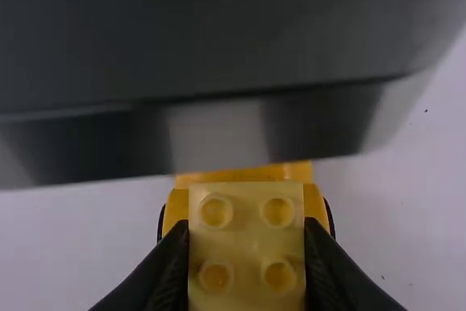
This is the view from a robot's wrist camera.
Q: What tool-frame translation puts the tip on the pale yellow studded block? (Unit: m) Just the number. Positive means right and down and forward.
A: [-0.001, -0.007, -0.003]
